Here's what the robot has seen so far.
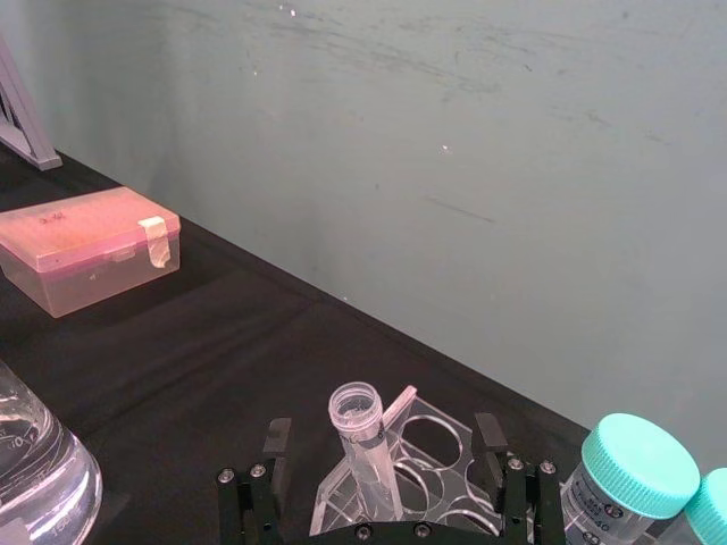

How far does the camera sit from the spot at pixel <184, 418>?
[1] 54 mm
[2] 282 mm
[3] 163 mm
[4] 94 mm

2

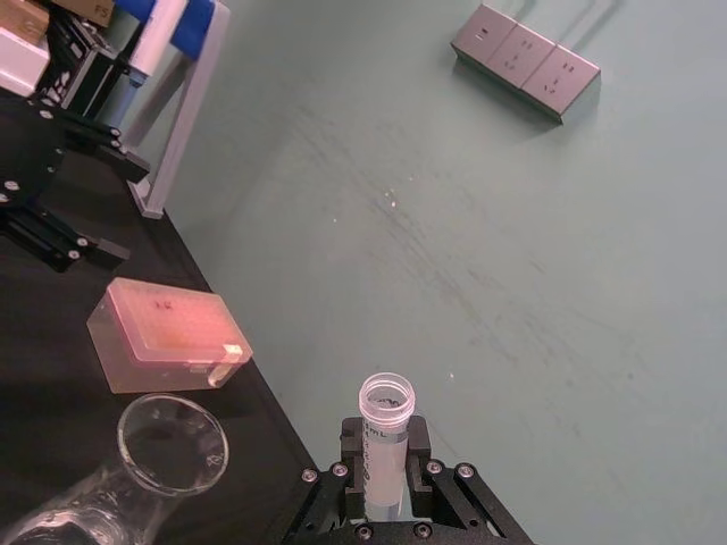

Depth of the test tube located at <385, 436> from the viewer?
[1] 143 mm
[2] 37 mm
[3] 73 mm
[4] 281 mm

1

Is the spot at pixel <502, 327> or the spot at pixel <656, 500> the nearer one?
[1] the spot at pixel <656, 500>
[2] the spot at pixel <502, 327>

1

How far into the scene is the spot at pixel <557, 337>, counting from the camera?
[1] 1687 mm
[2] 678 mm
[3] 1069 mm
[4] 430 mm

2

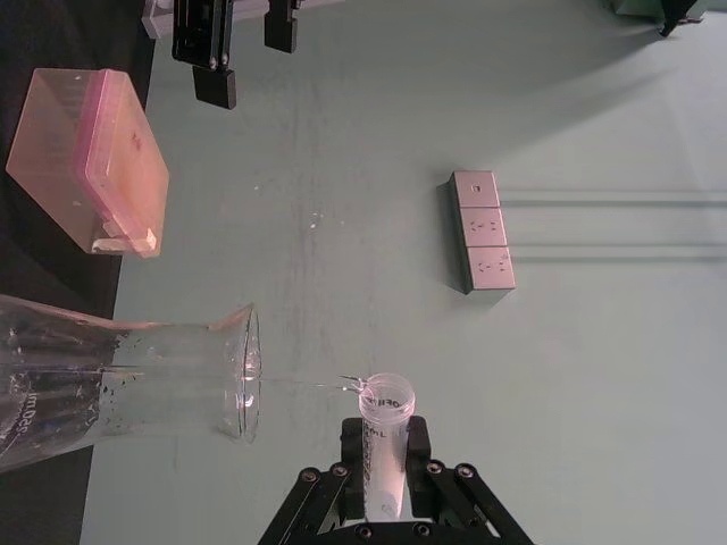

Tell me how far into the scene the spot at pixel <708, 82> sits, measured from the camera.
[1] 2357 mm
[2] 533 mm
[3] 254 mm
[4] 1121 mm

4

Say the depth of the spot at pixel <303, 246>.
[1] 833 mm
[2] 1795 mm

1

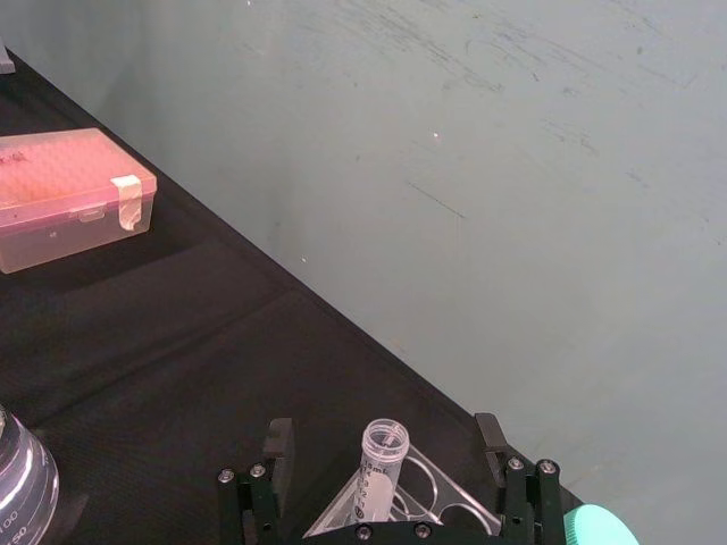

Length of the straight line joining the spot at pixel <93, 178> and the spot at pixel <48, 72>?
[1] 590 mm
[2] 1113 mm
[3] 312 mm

2

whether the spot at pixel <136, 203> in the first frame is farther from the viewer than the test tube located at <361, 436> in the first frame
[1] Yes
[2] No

1

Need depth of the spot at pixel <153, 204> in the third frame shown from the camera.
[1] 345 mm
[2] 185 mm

1

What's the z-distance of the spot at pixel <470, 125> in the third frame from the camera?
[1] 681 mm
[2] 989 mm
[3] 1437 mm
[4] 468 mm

2

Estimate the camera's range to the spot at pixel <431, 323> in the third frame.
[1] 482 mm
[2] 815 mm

2

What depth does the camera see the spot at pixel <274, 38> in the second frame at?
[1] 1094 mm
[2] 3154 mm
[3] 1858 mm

1

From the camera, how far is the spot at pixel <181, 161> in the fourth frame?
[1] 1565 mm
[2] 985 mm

2

